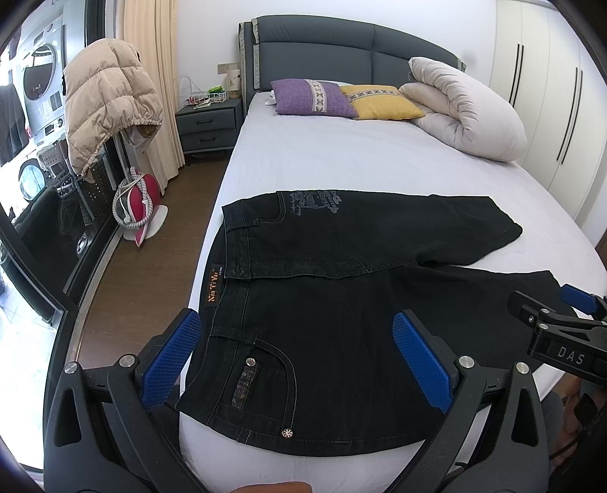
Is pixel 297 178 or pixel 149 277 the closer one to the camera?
pixel 297 178

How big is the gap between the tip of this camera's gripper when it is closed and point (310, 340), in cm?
18.2

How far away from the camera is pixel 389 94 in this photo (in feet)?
3.671

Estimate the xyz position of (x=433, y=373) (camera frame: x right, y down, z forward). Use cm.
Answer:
(5.2, 4.6, 6.9)

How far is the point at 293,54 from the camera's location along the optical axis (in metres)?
1.385

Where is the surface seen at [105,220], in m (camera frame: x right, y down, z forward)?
(-1.162, -0.184, 1.085)

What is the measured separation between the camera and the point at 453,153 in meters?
0.895

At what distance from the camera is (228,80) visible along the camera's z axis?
152.4 centimetres

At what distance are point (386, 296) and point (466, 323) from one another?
0.514ft

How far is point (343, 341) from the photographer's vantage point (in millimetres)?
290

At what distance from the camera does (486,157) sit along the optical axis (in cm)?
90.6

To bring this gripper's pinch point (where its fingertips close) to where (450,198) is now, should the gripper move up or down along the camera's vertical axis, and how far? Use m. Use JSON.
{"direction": "up", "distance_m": 0.186}

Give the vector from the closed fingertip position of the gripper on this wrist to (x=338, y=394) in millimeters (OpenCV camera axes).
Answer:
(52, 140, 114)

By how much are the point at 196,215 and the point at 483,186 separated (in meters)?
1.487

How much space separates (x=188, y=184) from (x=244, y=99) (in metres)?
0.843

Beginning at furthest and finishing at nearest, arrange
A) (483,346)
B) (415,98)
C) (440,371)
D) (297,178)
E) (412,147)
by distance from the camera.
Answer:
(415,98) → (412,147) → (297,178) → (483,346) → (440,371)

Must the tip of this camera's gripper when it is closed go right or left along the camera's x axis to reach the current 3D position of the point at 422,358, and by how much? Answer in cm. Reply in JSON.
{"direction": "right", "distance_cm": 5.2}

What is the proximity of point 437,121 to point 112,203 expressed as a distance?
6.463 ft

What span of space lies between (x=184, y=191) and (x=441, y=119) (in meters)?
1.730

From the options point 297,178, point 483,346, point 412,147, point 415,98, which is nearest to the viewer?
point 483,346

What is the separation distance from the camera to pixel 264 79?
1.524 m

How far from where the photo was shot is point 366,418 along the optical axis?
0.222 metres

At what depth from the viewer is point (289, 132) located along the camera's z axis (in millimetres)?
836

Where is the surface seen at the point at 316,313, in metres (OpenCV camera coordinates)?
(0.028, 0.087, 0.317)

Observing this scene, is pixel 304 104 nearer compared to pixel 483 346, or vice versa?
pixel 483 346

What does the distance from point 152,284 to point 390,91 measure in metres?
1.763

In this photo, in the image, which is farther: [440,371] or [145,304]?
[145,304]
